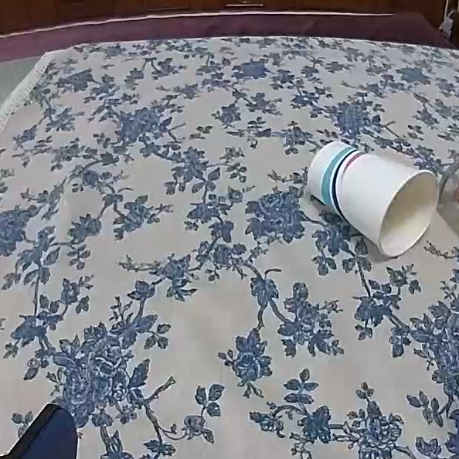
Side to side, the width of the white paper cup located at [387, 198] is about 5.7 centimeters.
